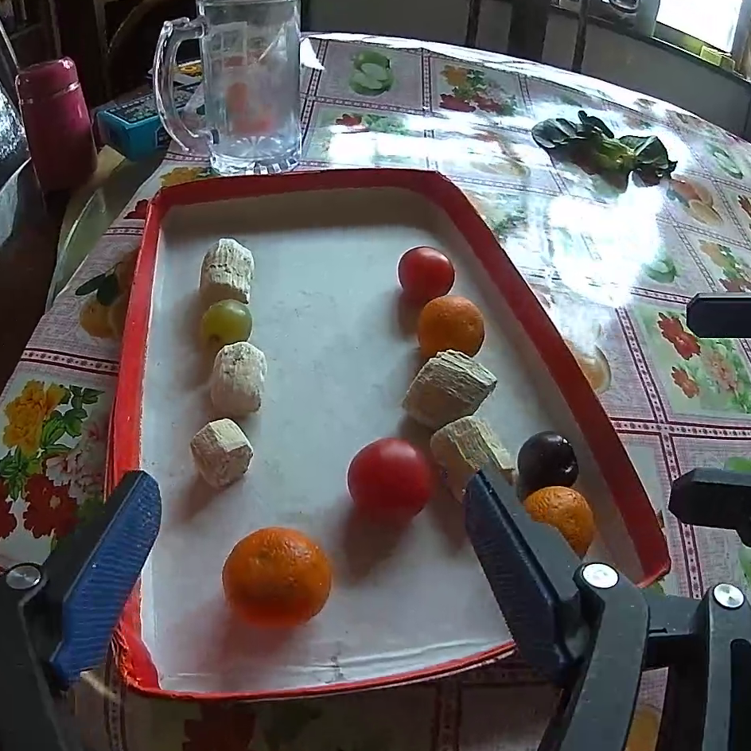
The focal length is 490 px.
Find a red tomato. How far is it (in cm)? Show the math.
Pixel: (390, 476)
Opposite edges: (350, 465), (431, 492)
Apparent span = √((431 - 350)² + (492 - 465)²) = 85 px
Physical span ≈ 3.3 cm
Distance = focal length · physical span / apparent span = 490 · 3.3 / 85 = 19.0 cm
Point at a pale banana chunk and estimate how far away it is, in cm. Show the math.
Pixel: (452, 386)
Opposite edges: (420, 422), (473, 360)
Apparent span = √((473 - 420)² + (422 - 360)²) = 82 px
Physical span ≈ 3.5 cm
Distance = focal length · physical span / apparent span = 490 · 3.5 / 82 = 20.9 cm
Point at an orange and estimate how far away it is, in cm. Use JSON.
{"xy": [275, 576], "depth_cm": 14.3}
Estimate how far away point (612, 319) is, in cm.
27.5
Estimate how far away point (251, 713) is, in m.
0.136
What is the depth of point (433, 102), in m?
0.476
